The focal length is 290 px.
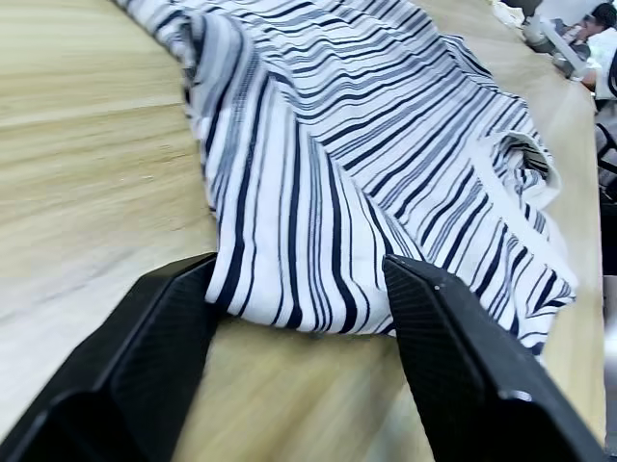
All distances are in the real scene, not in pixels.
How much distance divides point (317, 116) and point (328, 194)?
0.052 metres

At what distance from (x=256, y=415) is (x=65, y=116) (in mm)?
118

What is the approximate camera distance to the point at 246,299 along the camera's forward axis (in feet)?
0.267

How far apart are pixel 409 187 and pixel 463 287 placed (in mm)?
103

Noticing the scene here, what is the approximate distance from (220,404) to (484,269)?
0.447 feet

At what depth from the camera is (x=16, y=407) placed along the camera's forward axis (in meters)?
0.064

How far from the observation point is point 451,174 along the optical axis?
0.197m

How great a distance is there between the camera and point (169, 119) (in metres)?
0.116

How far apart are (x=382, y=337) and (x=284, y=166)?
0.253 ft

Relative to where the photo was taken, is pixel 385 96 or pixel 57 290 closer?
pixel 57 290

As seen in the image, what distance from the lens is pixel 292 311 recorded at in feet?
0.284

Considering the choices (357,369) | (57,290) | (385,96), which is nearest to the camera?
(57,290)

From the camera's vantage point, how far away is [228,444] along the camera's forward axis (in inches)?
3.09

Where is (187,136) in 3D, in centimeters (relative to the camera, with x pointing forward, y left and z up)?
(11.5, 4.9, 4.3)

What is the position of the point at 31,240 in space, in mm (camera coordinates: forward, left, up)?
(80, 77, 2)

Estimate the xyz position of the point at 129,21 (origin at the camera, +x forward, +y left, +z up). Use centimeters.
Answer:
(13.0, 8.2, 10.1)

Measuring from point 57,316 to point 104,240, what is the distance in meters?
0.024

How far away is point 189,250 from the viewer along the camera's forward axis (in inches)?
3.80

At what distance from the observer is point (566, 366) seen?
0.517 ft

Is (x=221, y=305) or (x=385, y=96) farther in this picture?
(x=385, y=96)

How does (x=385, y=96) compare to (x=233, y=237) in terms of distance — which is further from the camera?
(x=385, y=96)

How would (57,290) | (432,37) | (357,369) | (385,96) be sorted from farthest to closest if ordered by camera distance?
(432,37)
(385,96)
(357,369)
(57,290)

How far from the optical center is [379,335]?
11.4cm
